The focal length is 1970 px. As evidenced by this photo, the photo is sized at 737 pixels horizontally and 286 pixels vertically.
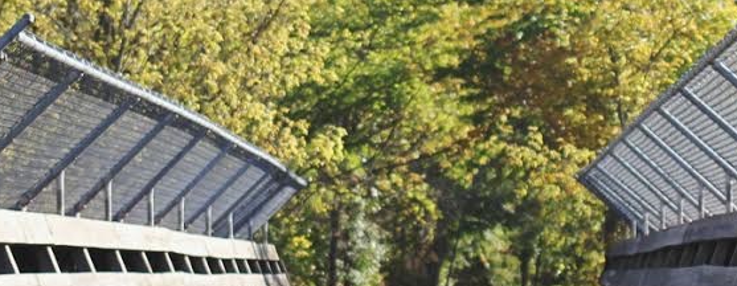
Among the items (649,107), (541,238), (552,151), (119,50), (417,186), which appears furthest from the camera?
(541,238)

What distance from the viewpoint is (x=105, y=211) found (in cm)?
1250

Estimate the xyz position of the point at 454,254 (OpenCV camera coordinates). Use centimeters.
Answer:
(244, 318, 5597)

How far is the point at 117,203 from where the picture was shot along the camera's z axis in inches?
515

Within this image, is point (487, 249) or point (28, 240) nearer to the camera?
point (28, 240)

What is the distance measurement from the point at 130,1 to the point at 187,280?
26.8ft

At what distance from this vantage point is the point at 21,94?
28.9 feet

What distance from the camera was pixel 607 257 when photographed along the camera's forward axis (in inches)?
824

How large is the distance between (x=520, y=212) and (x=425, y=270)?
193 inches

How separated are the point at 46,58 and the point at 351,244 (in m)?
28.9

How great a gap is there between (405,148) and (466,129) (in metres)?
1.08

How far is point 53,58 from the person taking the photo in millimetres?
8817

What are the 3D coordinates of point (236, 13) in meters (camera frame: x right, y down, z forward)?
(-1.49, -1.45, 22.17)

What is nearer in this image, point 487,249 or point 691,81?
point 691,81

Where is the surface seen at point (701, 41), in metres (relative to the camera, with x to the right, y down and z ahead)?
(3.77, -1.14, 22.32)

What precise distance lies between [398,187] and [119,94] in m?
21.0

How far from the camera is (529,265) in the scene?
7441 centimetres

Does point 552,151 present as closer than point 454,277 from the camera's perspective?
Yes

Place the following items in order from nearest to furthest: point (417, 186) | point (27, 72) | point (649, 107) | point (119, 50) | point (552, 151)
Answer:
point (27, 72) < point (649, 107) < point (119, 50) < point (552, 151) < point (417, 186)

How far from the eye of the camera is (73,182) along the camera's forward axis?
36.5 feet

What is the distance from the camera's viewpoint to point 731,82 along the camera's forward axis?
9.42m

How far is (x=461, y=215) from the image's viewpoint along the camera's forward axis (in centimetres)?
4389

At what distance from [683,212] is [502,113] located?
1200 cm
